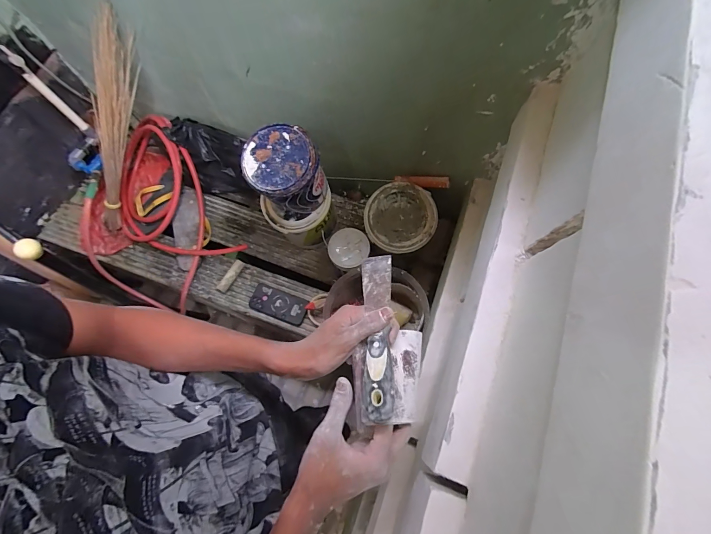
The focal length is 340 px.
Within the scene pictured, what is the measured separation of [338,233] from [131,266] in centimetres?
64.2

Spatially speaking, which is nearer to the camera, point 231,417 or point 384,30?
point 231,417

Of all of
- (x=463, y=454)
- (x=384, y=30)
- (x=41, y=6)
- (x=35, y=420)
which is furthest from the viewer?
(x=41, y=6)

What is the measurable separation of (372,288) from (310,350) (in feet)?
0.34

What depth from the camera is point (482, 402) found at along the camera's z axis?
0.40 meters

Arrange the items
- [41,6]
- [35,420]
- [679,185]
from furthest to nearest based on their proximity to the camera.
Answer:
[41,6] > [35,420] > [679,185]

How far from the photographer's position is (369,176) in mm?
923

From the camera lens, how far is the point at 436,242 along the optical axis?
39.56 inches

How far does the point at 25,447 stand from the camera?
203 mm

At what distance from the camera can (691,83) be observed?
18.7cm

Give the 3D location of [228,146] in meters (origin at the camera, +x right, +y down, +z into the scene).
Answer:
(-0.353, -0.335, 0.939)

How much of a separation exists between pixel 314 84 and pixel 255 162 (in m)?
0.21

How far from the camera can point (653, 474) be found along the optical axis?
0.13m

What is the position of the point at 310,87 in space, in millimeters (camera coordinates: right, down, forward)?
(-97, -385, 727)

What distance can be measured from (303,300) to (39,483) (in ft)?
2.59

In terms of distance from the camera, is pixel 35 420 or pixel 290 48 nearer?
pixel 35 420

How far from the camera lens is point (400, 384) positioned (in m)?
0.37

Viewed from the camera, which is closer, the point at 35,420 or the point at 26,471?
the point at 26,471

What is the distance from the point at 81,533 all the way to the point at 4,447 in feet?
0.22

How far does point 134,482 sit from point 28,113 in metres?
1.09

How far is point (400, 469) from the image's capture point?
0.64 metres

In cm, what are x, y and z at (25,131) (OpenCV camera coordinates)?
(-87.5, -35.8, 89.4)

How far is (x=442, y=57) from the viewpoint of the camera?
56.2 cm
